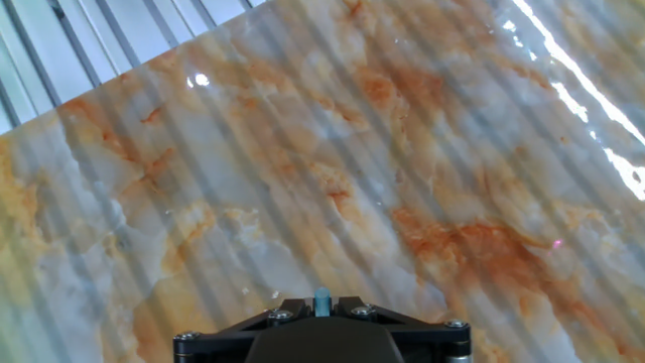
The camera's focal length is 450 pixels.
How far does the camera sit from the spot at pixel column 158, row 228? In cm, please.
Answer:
38.7
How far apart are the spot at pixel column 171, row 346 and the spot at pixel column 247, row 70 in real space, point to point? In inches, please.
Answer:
9.8
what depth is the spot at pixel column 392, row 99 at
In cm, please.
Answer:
41.6
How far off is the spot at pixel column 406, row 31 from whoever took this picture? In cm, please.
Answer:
43.4
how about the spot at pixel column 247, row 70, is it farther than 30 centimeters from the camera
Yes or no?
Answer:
Yes
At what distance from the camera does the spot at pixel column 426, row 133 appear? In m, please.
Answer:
0.407
